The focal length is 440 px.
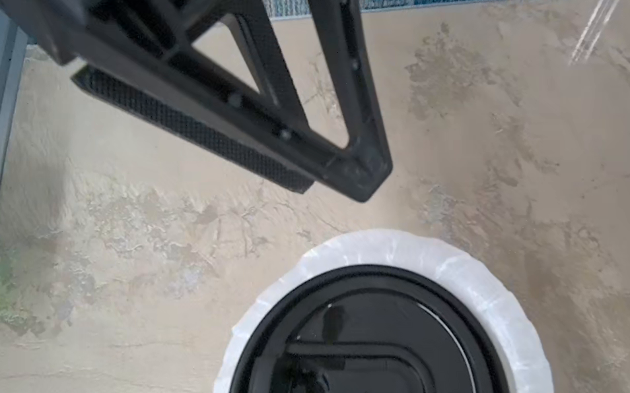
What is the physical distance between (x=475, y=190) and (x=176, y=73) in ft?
1.120

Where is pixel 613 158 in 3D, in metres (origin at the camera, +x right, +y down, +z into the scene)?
(0.292, -0.035, 0.398)

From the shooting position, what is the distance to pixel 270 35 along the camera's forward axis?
16.5 cm

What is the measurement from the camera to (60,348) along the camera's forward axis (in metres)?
0.337

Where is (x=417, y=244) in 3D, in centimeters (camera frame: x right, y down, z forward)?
(4.3, 1.8, 17.9)

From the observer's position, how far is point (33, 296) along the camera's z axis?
35.8 centimetres

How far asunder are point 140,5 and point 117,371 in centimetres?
29.6

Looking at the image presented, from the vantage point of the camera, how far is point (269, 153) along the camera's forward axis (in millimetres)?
115

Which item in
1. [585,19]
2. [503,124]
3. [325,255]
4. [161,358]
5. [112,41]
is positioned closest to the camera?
[112,41]

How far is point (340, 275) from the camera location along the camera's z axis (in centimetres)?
16.5

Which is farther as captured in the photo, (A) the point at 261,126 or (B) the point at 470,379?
(B) the point at 470,379

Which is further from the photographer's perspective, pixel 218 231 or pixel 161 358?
pixel 218 231

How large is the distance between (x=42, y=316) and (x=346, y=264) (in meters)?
0.275

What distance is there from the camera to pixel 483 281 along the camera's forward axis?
0.163m

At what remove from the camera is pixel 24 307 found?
0.354 meters

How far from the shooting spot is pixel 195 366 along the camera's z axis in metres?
0.324

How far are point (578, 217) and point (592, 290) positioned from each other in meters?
0.065

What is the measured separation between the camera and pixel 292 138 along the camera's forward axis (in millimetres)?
116

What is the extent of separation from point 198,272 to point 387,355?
245 mm

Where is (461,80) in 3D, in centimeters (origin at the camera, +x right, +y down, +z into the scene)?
(15.6, -11.4, 45.7)

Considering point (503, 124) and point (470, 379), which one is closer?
point (470, 379)

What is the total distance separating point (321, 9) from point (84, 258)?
32.2 cm

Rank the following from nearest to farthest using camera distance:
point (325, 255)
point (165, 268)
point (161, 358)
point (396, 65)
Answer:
point (325, 255)
point (161, 358)
point (165, 268)
point (396, 65)
